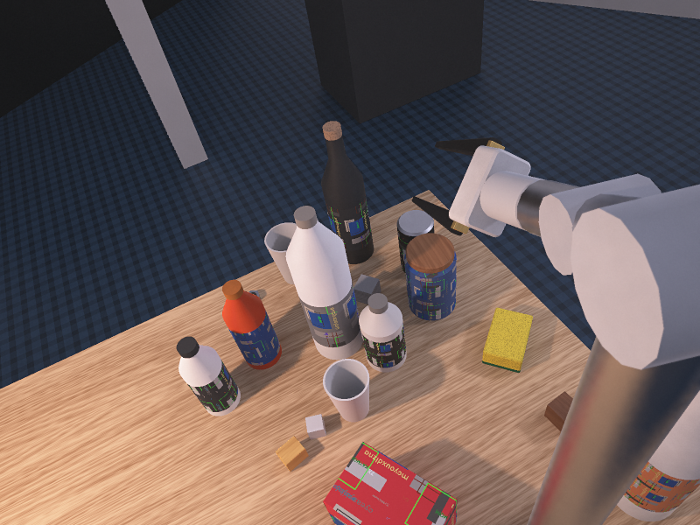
Do you think the bottle at pixel [250, 326] or the block at pixel [366, 288] is closer to the camera?
the bottle

depth of the sponge at pixel [507, 339]
Give it in cm. Say it as you would aloud.
eighty-eight centimetres

If you stretched a string from the block at pixel [366, 288] straight to the sponge at pixel [507, 339], how long would it be? Give it in cm. Say it as you would aloud.
twenty-six centimetres

Depth estimate for the jar at pixel [430, 276], please. Give it in cm. Say it as you would aloud.
eighty-seven centimetres

Which is closest to the camera between the point at [216, 388] and the point at [444, 136]?
the point at [216, 388]

Give the depth of the point at [225, 351] relative to the camera. Give it in cm. Say it as you would aloud.
ninety-eight centimetres

